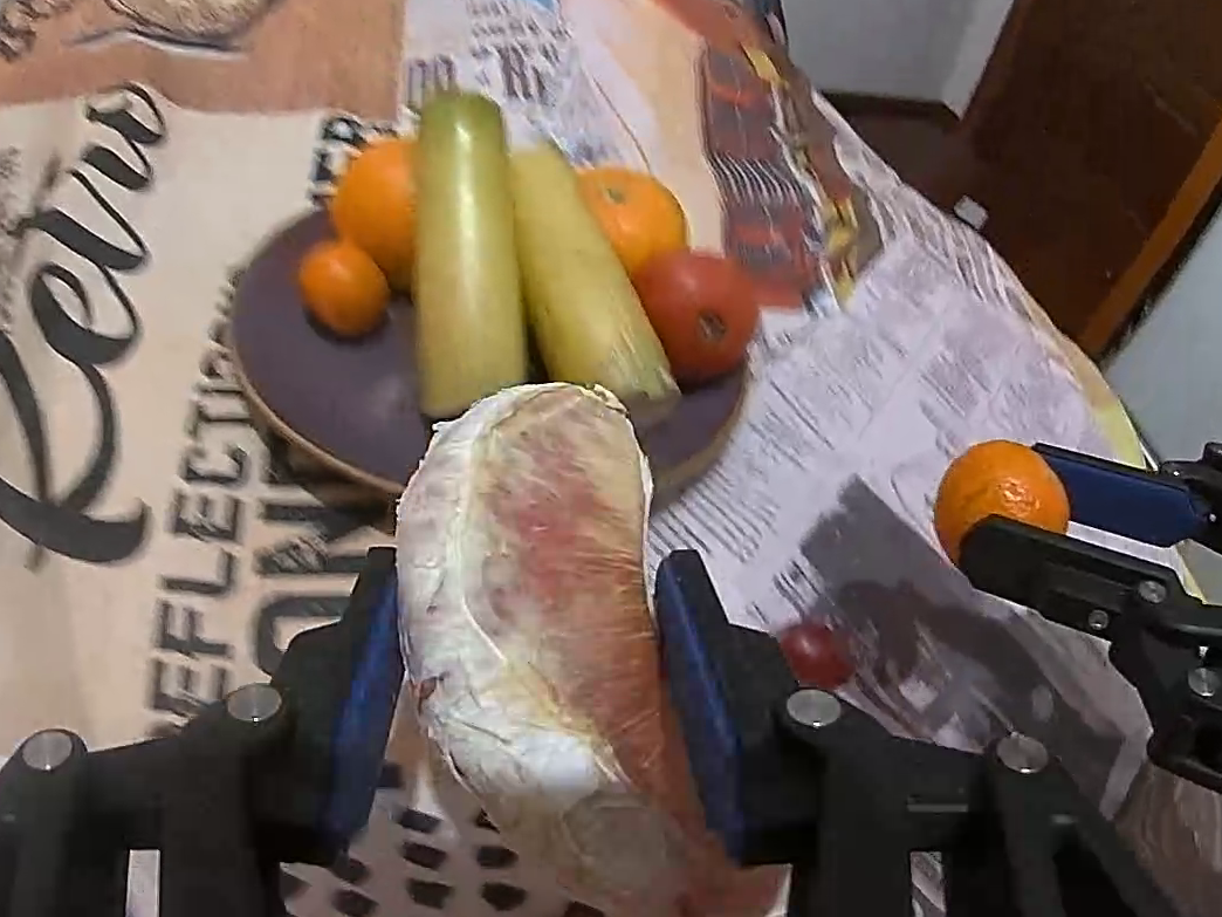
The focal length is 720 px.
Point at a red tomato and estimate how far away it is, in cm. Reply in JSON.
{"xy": [694, 315], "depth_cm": 24.0}
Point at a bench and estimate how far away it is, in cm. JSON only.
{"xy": [946, 381], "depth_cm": 29.7}
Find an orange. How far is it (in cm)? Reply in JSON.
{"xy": [1001, 498], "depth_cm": 14.1}
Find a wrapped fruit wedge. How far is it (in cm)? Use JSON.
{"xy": [548, 625], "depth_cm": 10.2}
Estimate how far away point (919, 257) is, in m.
0.356
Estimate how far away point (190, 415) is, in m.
0.227
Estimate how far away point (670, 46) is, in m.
0.435
